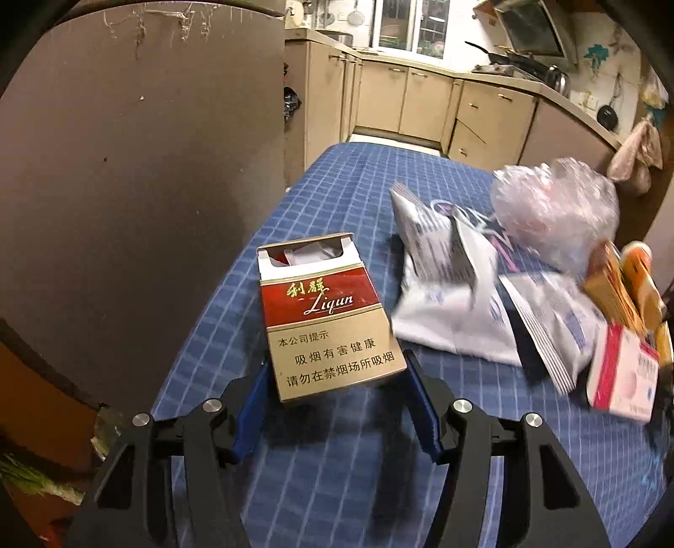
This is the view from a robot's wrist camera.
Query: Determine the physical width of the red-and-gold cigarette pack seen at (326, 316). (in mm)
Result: approximately 53 mm
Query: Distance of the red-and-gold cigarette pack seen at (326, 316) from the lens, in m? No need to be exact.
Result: approximately 0.11 m
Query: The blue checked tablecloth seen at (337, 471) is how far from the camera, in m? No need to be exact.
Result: approximately 0.09 m
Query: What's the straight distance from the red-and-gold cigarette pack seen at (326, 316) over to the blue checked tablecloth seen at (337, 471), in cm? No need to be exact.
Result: approximately 7 cm
